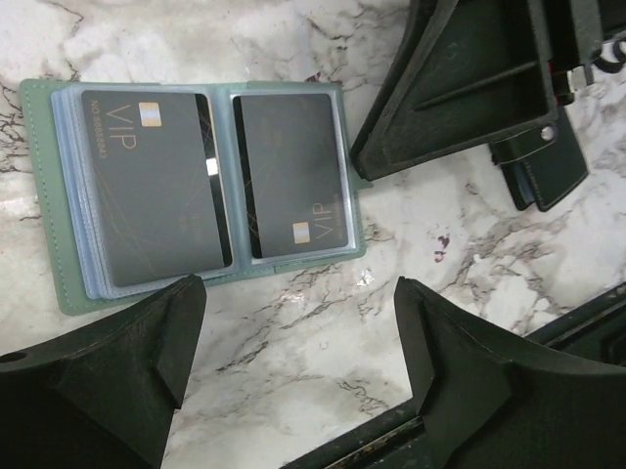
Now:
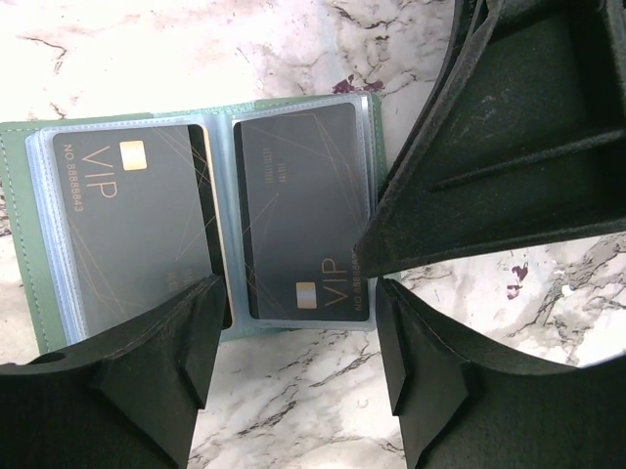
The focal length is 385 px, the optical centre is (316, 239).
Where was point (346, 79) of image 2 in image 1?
[315, 75]
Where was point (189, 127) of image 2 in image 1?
[196, 95]
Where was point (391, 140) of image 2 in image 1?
[350, 126]
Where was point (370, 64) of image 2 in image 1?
[332, 66]
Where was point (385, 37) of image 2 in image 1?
[344, 48]
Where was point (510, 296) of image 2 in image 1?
[437, 260]
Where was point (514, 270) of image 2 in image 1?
[439, 239]
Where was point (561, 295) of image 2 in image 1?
[474, 262]
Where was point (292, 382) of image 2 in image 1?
[265, 324]
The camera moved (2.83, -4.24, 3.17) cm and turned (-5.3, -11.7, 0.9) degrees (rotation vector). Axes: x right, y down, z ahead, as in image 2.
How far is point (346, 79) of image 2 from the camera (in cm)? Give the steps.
Match in image 1: (315, 75)
Lens distortion: small
Without the rotation = (315, 75) rotated by (5.3, 11.7, -0.9) degrees = (393, 26)
Shift in y = 26 − 79 = -53 px
Pixels from centre = 26 − 239 = -213 px
Depth = (focal length × move down − pixels from centre × move ahead) / shift = (385 × (-4.24) − (-213) × 3.17) / (-53) = (-1632.4 − (-675.21)) / (-53) = -957.19 / (-53) = 18.1 cm
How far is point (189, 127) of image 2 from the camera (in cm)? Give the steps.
Match in image 1: (196, 95)
Lens distortion: small
Without the rotation = (196, 95) rotated by (5.3, 11.7, -0.9) degrees = (273, 61)
Shift in x = 273 − 189 = 84 px
Pixels from centre = 273 − 316 = -43 px
Depth = (focal length × move right − pixels from centre × move ahead) / shift = (385 × 2.83 − (-43) × 3.17) / 84 = (1089.55 − (-136.31)) / 84 = 1225.86 / 84 = 14.6 cm
